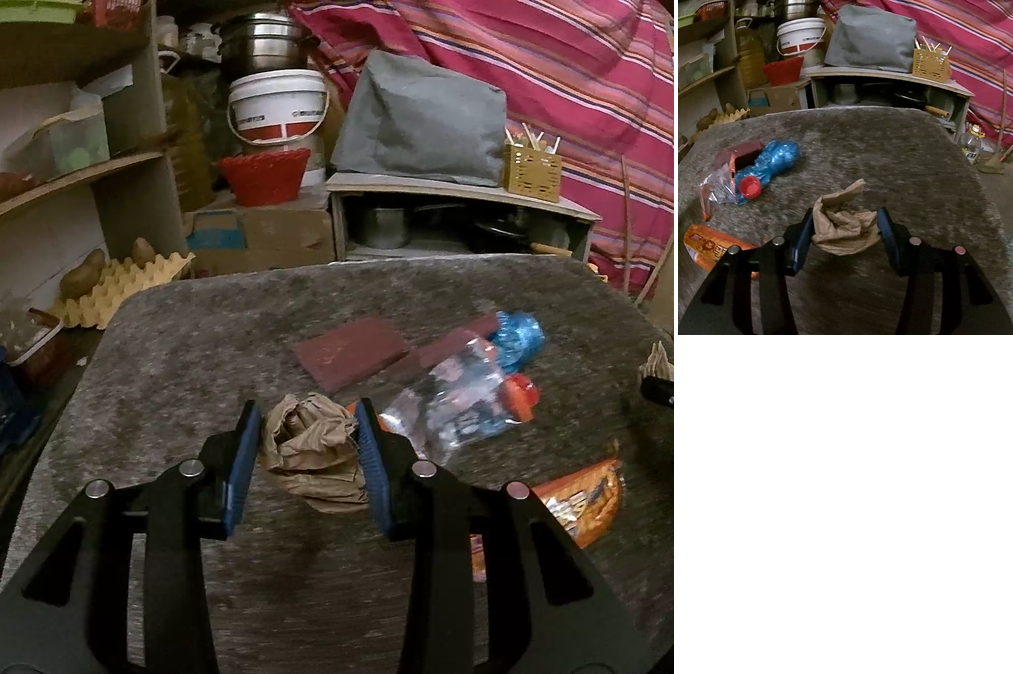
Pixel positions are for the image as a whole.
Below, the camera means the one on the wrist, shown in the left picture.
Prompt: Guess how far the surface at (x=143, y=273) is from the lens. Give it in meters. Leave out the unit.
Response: 0.61

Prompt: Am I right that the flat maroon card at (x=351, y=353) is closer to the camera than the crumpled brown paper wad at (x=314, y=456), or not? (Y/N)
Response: N

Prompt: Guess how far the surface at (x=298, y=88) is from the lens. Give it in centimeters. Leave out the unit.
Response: 69

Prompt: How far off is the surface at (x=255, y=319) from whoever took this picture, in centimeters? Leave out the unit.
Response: 32

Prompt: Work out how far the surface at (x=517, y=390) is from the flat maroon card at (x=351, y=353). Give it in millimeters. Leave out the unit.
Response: 139

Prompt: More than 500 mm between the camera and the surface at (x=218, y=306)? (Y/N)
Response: N

